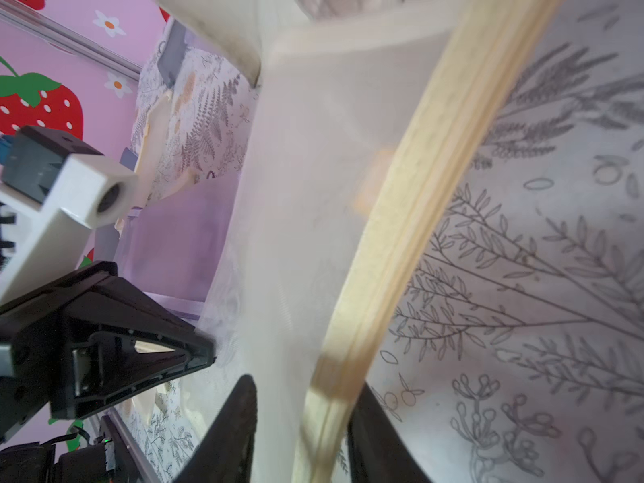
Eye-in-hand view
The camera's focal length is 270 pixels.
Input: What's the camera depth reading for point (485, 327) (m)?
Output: About 0.111m
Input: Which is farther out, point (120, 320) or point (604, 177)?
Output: Point (120, 320)
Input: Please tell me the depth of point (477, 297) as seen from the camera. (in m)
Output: About 0.114m
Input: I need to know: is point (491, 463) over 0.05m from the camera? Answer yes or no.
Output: Yes
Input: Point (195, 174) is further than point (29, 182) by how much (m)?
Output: About 0.197m
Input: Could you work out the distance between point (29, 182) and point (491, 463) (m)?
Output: About 0.235m
